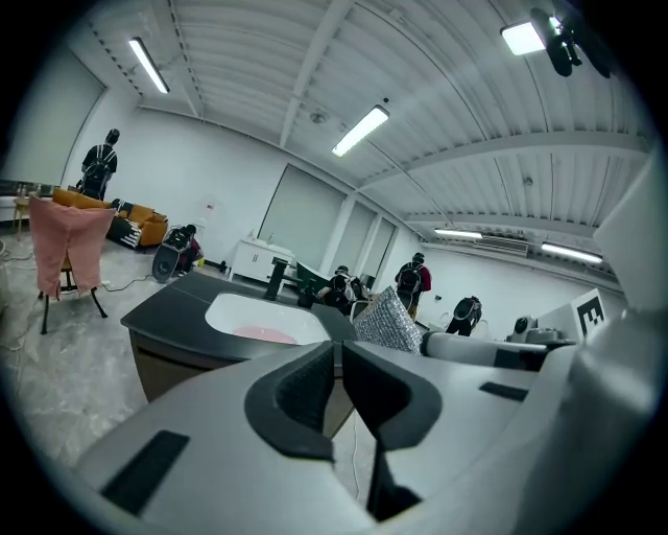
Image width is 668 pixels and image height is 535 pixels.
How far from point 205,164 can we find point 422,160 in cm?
368.7

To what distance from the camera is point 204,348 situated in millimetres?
265

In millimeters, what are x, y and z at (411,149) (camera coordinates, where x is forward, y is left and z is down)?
(1782, -1071, -1635)

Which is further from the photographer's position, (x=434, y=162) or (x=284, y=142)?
(x=284, y=142)

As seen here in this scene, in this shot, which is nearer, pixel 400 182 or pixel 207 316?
pixel 207 316

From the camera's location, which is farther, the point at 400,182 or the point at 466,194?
the point at 400,182

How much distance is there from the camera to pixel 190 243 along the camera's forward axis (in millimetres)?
1647

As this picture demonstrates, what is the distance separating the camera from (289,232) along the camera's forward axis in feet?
10.513

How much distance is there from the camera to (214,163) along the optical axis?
7.213 ft

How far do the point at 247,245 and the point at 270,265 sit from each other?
524 mm

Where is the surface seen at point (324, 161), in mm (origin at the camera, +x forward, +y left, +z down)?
(2831, 223, -2123)

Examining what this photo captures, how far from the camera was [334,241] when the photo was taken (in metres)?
3.540

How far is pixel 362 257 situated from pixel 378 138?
264.2 centimetres

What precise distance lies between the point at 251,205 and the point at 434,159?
3132mm

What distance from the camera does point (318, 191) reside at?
10.775 feet

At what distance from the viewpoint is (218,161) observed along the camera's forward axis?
7.294ft

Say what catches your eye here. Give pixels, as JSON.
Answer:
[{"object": "pink plate", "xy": [262, 335]}]

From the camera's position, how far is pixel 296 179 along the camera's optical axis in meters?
3.036
